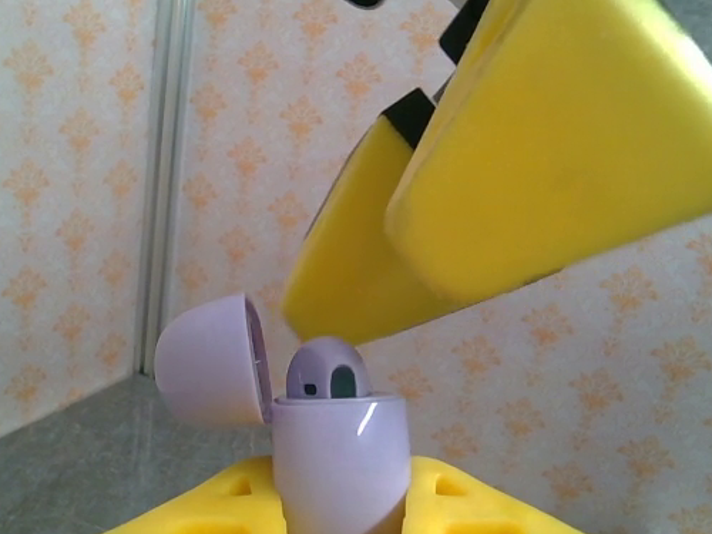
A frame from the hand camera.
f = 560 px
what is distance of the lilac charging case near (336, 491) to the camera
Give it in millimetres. About 71 mm.
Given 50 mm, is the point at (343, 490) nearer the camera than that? No.
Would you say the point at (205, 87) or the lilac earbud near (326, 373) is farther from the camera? The point at (205, 87).
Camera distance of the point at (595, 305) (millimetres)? About 637 mm.
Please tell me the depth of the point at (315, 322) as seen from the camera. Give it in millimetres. About 121 mm.
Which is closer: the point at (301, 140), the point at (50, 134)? The point at (50, 134).
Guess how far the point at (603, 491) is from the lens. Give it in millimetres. About 664 mm.
